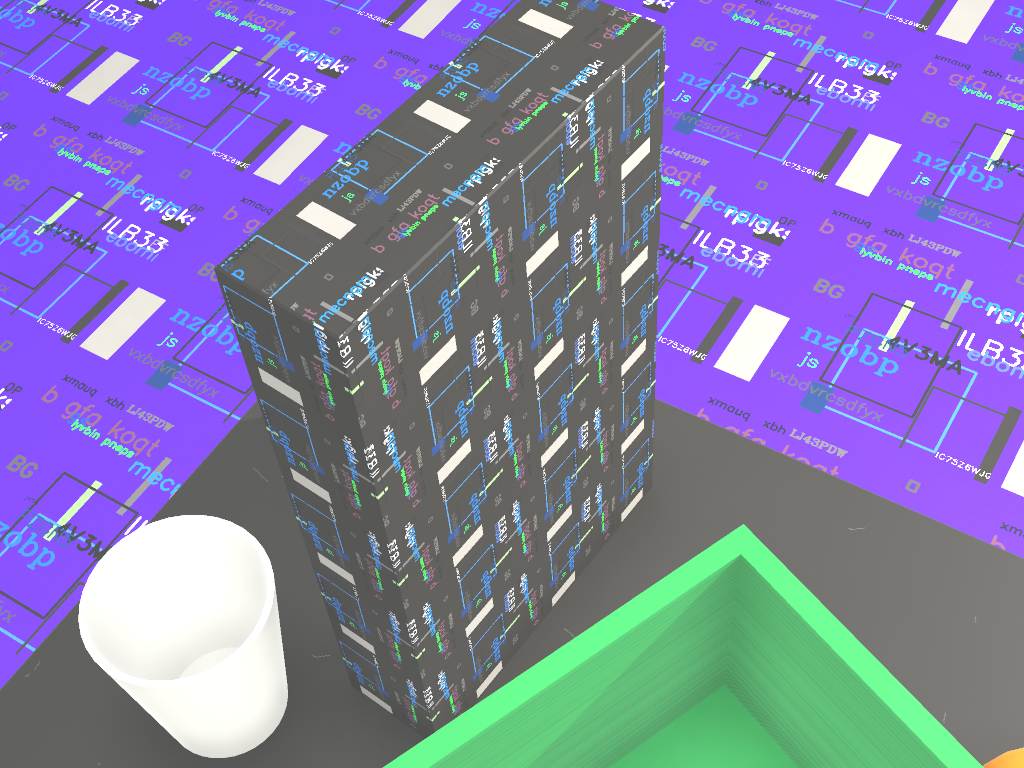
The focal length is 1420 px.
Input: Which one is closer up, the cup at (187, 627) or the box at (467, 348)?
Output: the box
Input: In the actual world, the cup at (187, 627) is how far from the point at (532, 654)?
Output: 165 millimeters
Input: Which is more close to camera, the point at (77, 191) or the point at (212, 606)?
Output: the point at (212, 606)
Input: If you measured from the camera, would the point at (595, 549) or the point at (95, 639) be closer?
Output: the point at (95, 639)
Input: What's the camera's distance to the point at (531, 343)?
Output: 537 millimeters
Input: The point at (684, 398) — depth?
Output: 1884 millimeters
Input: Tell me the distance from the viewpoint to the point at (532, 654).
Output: 683 millimeters
